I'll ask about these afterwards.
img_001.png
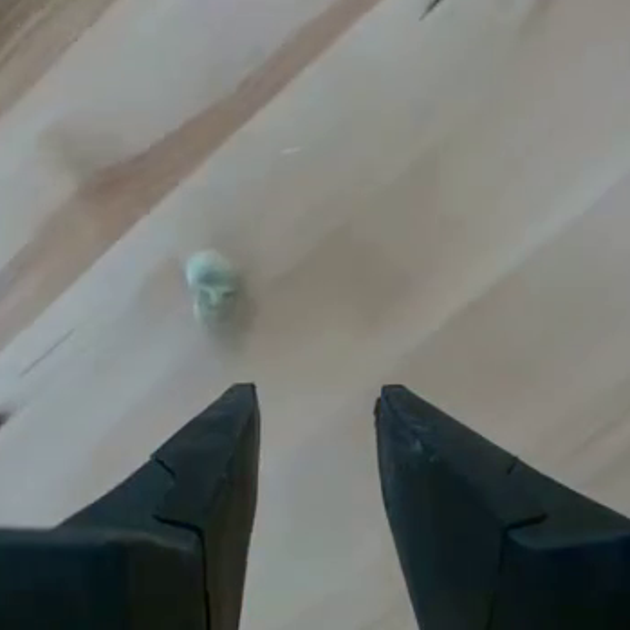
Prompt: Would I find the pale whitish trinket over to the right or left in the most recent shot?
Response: left

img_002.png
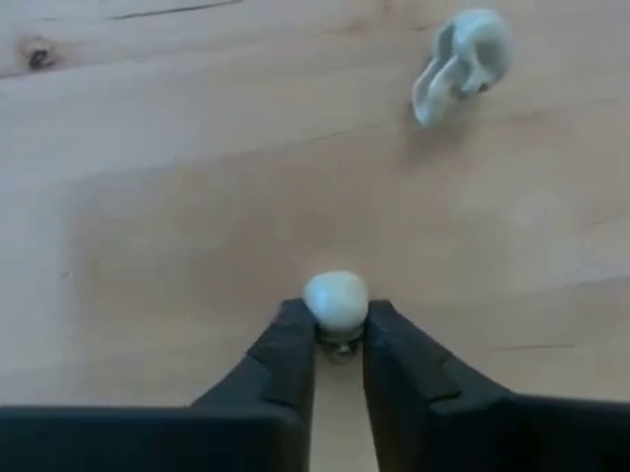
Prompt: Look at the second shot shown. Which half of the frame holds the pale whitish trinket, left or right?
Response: right

